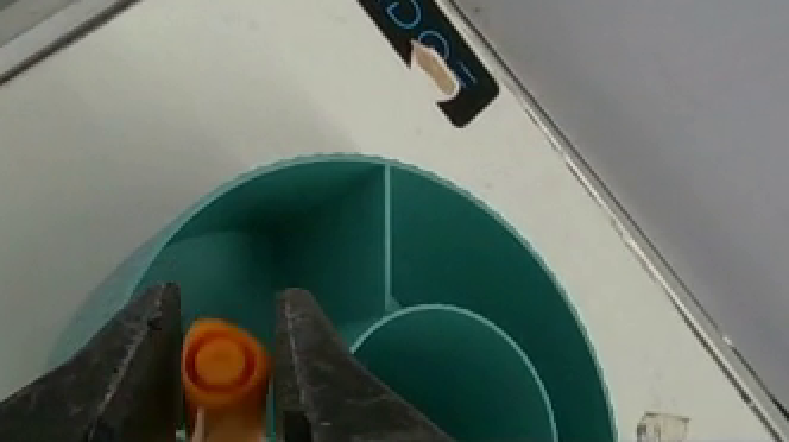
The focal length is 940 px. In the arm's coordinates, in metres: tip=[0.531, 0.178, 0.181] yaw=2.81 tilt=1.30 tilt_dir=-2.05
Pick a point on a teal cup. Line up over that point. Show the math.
Teal cup: at (474, 371)
Going straight down, the gripper lands at: (1, 429)
Error right in the picture: about 0.087 m
Error up in the picture: about 0.006 m
Picture right, in the arm's axes = (cos(yaw), sin(yaw)) = (cos(2.81), sin(2.81)) = (-0.946, 0.326)
Picture up, in the arm's axes = (-sin(yaw), cos(yaw)) = (-0.326, -0.946)
Move = error right * picture right + error up * picture up = 0.087 * (-0.946, 0.326) + 0.006 * (-0.326, -0.946) = (-0.084, 0.023) m
Target = tip + move = (0.531, 0.178) + (-0.084, 0.023) = (0.447, 0.201) m
Distance to move = sqrt((-0.084)^2 + 0.023^2) = 0.087 m
Lined up already (within 0.02 m)? 0.087 >= 0.02, so no
